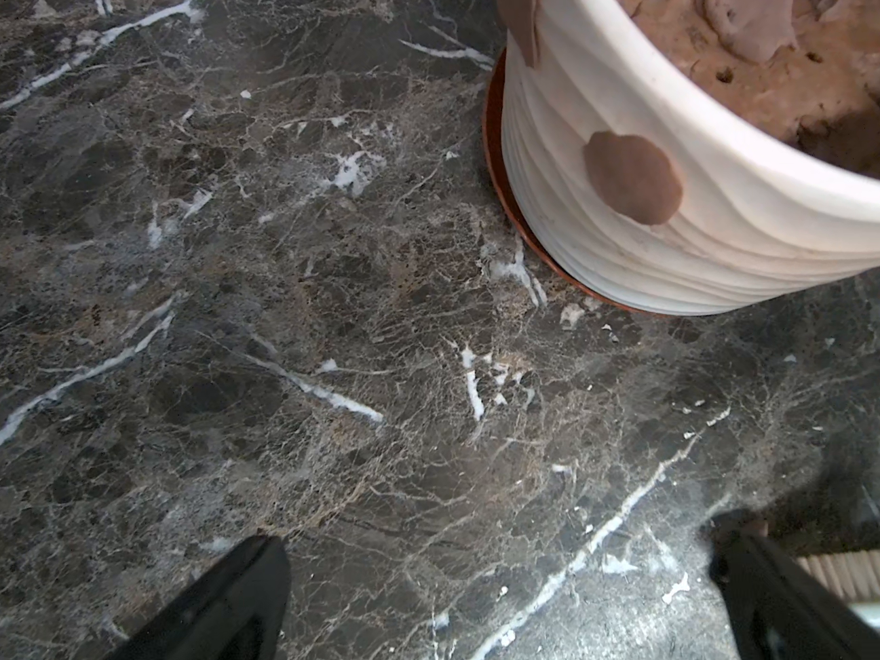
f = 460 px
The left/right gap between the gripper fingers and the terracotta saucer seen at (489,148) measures 0.3 in left.
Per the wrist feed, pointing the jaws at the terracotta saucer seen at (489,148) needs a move up.
